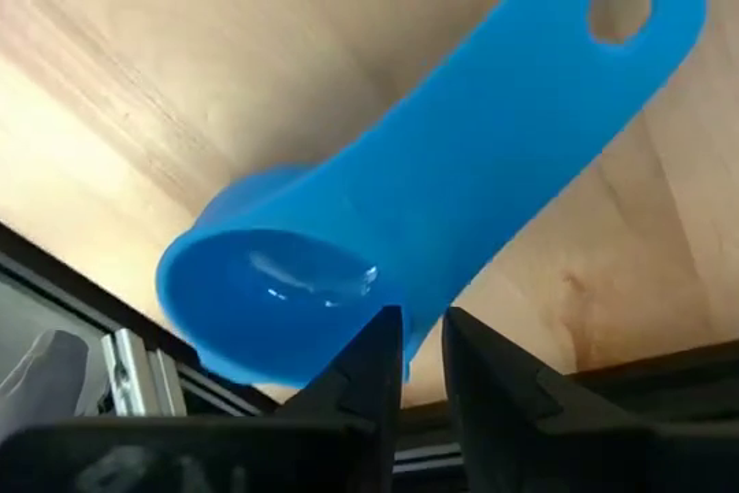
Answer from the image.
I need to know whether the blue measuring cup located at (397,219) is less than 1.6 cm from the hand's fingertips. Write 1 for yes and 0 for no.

0

